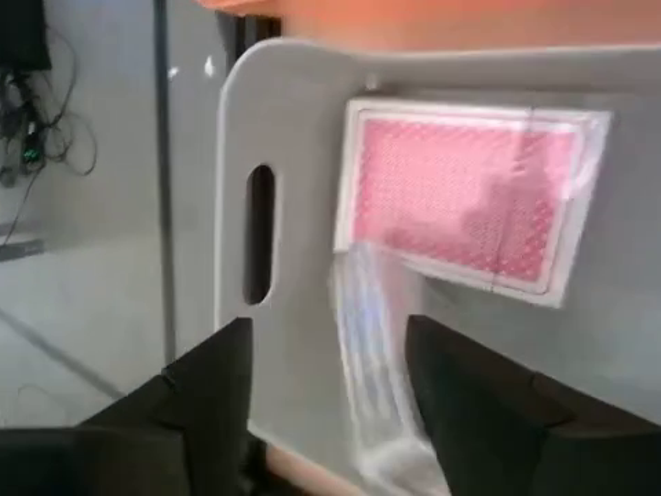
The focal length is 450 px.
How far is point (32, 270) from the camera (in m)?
2.323
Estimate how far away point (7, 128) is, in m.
2.007
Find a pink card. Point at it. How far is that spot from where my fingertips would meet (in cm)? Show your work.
Where the fingertips would meet: at (327, 330), depth: about 11.0 cm
Pink card: at (467, 179), depth: about 15.8 cm
Ahead = object depth - fingertip depth = 15.8 - 11.0 = 4.8 cm
Right of the fingertips: about 5.4 cm
Down from the fingertips: about -4.5 cm
Distance = sqrt(ahead^2 + right^2 + down^2) = sqrt(4.8^2 + 5.4^2 + (-4.5)^2) = 8.5 cm
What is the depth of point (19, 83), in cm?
192.2
